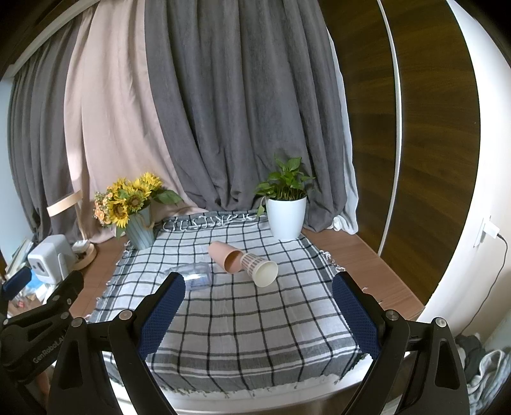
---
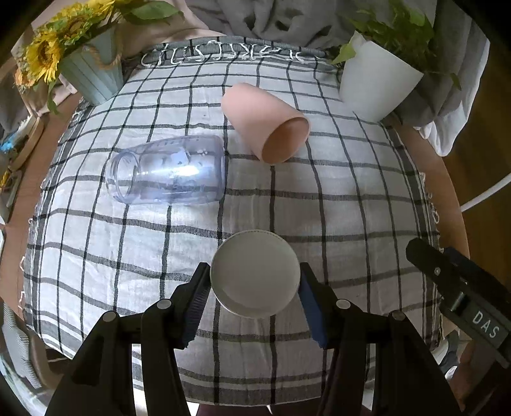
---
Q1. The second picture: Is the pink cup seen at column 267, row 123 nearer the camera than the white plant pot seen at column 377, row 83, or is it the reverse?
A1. The pink cup

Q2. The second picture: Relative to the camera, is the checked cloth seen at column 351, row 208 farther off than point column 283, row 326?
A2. Yes

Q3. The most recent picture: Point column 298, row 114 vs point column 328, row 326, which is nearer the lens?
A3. Point column 328, row 326

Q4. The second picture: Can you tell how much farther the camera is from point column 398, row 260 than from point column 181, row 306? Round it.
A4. ~13 centimetres

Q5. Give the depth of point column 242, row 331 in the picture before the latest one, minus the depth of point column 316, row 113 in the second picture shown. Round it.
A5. 9 centimetres

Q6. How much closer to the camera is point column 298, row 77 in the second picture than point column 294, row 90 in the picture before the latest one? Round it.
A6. 24 centimetres

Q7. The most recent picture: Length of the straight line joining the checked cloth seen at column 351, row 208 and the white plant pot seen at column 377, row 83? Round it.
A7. ~22 centimetres

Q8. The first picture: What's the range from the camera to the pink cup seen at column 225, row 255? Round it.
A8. ~51 centimetres

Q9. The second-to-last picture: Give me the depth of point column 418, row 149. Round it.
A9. ~34 centimetres

